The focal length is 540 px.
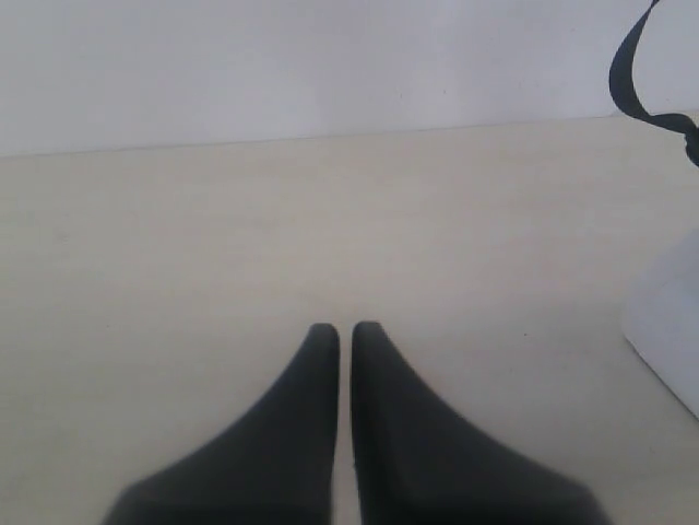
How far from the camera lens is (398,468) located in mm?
61

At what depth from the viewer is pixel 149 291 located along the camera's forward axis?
0.37 meters

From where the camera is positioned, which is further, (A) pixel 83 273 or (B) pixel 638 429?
(A) pixel 83 273

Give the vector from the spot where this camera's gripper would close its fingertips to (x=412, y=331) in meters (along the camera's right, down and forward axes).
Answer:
(0.038, 0.025, 0.205)

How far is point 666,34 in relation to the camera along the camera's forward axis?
580 millimetres

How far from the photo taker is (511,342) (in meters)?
0.32

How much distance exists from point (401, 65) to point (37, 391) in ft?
1.38

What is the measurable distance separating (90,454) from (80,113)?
0.39 meters

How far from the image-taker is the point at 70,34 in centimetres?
50.3

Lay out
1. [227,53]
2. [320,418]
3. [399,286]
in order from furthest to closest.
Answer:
[227,53] → [399,286] → [320,418]

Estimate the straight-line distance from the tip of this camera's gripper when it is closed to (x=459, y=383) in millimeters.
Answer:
186

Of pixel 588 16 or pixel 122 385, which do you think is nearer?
pixel 122 385

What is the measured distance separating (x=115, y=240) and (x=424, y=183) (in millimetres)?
263

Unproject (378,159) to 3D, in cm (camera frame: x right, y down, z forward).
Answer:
(3.1, -7.8, 52.9)

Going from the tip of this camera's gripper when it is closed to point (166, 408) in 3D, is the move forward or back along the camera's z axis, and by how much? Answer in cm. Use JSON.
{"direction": "forward", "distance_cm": 16.3}

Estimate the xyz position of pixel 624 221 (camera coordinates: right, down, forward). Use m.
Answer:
(0.210, -0.013, 0.411)

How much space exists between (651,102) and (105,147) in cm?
60.9

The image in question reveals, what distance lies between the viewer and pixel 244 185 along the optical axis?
495 mm

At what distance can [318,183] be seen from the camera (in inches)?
19.34

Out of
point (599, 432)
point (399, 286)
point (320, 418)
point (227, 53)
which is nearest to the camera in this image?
point (320, 418)

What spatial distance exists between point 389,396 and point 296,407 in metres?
0.01

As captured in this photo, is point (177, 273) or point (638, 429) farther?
point (177, 273)

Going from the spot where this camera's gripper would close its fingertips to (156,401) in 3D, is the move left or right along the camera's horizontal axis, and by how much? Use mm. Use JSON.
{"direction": "left", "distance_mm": 103}

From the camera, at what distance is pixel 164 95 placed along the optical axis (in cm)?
54.2

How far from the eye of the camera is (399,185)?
0.48 metres

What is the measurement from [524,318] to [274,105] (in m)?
0.35

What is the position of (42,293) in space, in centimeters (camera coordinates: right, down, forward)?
(-20.9, 3.8, 37.1)
